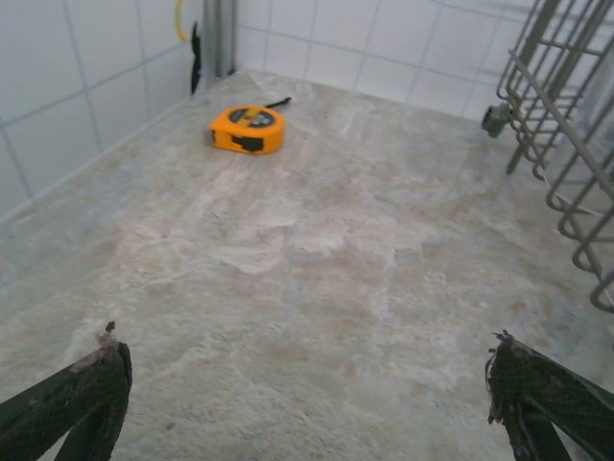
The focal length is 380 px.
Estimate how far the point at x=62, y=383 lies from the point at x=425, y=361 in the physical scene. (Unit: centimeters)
approximately 16.1 centimeters
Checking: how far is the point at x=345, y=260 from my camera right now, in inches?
approximately 9.3 inches
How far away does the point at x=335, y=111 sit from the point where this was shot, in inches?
approximately 16.5 inches
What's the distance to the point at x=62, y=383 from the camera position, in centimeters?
approximately 7.1 centimeters
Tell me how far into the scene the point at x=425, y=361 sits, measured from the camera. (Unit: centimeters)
approximately 18.7 centimeters
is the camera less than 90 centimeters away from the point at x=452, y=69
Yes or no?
yes
